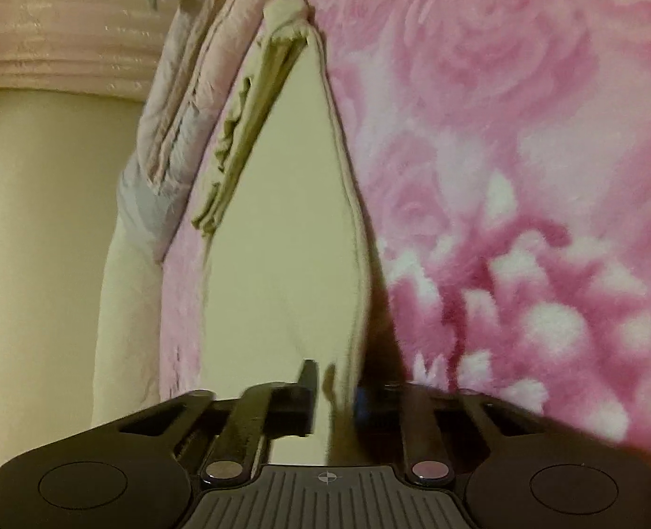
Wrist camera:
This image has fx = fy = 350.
Say the depth of the point at (567,374). (in meters) Number only.
0.07
Find the real distance, not the image one, between the point at (517,277) and the point at (572,348). (in meters) Number only.
0.03
Q: distance between the point at (132,66) and the point at (27,360) in meters? Number only.
1.54
Guess how far the point at (41,265) is from the lens. (in meters) Number only.
1.10
Depth estimate for the point at (27,360), please. (in meters) Number only.
0.94
What's the depth of the point at (572,348) in this frame in meters? Number only.
0.07
How far off is the point at (457,41) from whoever took this picture in meters? Number only.
0.13
